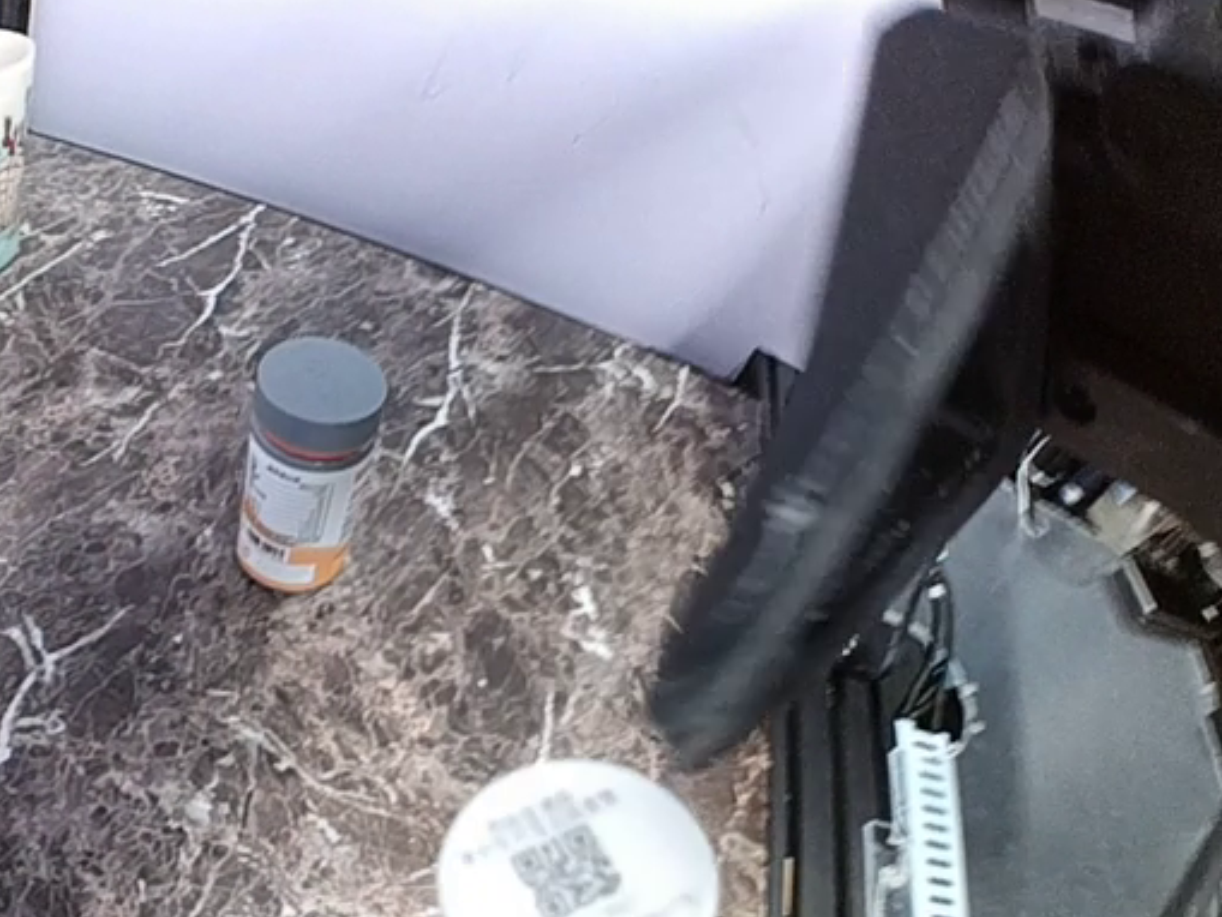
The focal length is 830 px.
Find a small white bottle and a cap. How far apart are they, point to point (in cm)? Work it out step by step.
Small white bottle: pixel (577, 872), depth ≈ 6.9 cm
Cap: pixel (320, 392), depth ≈ 29.8 cm
Gap in the image plane ≈ 12.0 cm
Depth gap = 29.8 - 6.9 = 22.9 cm
Total distance = sqrt(gap in the image plane^2 + depth gap^2) = sqrt(12.0^2 + 22.9^2) = 25.9 cm
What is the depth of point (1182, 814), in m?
0.480
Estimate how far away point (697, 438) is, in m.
0.555
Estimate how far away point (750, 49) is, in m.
0.505
